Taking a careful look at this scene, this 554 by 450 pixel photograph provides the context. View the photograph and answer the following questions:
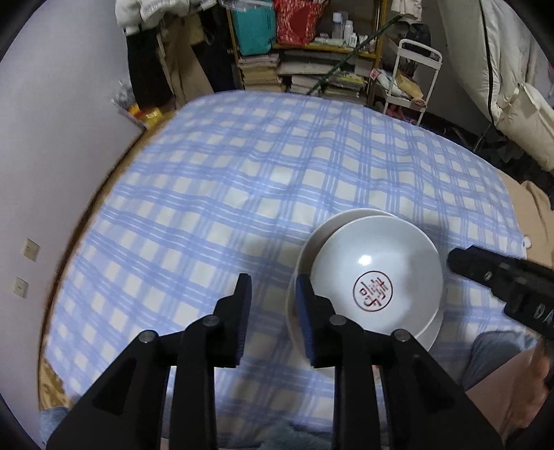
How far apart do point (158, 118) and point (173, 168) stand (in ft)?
2.789

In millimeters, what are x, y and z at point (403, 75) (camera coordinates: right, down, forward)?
(553, -641, 620)

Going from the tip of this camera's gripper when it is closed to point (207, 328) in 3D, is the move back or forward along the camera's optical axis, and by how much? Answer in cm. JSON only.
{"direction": "back", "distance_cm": 6.0}

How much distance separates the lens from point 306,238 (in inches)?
10.44

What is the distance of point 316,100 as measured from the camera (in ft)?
1.397

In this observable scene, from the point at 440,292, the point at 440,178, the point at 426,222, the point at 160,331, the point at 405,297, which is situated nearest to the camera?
the point at 440,292

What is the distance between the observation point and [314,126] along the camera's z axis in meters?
0.369

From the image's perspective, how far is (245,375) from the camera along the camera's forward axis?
0.194 meters

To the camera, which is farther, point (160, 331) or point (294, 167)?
point (294, 167)

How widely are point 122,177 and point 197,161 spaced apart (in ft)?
0.647

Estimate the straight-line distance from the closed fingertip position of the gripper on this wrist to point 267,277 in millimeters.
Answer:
120

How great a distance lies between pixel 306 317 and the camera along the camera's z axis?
0.273 ft

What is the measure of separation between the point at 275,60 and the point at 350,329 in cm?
108.1

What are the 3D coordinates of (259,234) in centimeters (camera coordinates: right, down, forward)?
(-1.9, 1.2, 27.4)

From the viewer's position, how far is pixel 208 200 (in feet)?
0.983

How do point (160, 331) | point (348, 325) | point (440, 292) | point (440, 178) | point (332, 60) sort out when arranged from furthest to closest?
point (332, 60)
point (440, 178)
point (160, 331)
point (440, 292)
point (348, 325)

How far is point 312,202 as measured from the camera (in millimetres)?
286

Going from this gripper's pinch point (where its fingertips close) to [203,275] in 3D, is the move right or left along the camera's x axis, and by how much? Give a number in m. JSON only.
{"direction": "left", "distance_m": 0.088}

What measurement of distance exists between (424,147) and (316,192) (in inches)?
10.84

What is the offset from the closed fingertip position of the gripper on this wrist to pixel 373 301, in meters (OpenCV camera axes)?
(0.096, 0.038, 0.051)

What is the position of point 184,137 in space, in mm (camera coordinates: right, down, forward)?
(-183, -181, 386)

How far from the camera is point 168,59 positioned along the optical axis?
0.678 m

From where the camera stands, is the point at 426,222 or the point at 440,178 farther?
the point at 440,178

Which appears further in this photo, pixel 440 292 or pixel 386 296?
pixel 386 296

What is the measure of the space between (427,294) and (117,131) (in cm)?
135.5

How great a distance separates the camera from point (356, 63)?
760 millimetres

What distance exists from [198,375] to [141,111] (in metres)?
1.190
